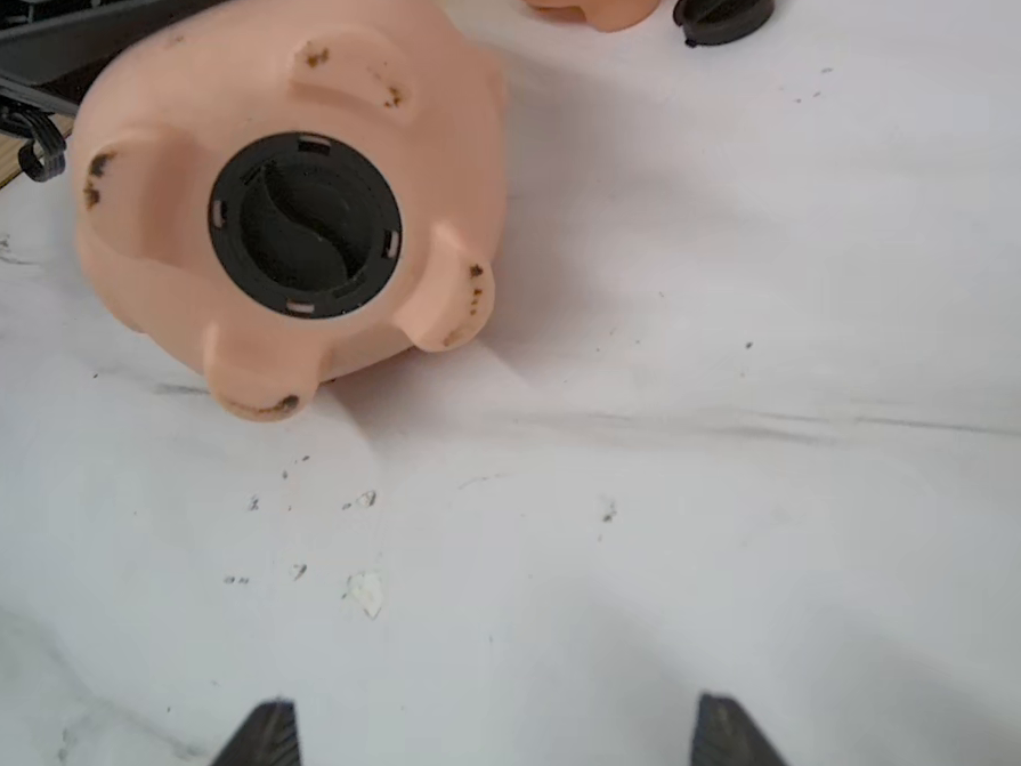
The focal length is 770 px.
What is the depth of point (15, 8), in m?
0.176
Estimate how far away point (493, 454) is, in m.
0.191
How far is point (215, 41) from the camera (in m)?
0.162
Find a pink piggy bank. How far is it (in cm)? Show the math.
Location: (290, 158)
Edges: (87, 275), (503, 105)
Size in the image = √((503 − 87)² + (275 − 105)²) = 449 px
True size ≈ 10.2 cm
Depth = focal length × true size / size in the image = 770 × 10.2 / 449 = 17.5 cm
